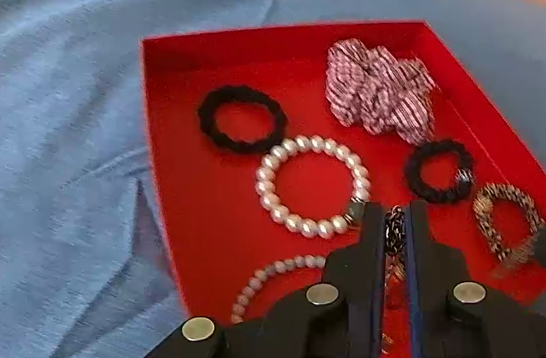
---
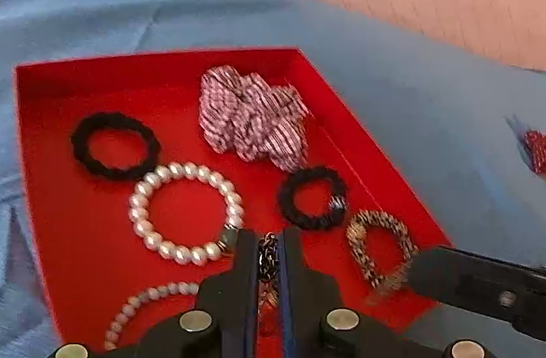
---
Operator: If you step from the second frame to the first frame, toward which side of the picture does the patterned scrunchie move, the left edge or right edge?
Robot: right edge
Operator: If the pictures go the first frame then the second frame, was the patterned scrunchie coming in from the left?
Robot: no
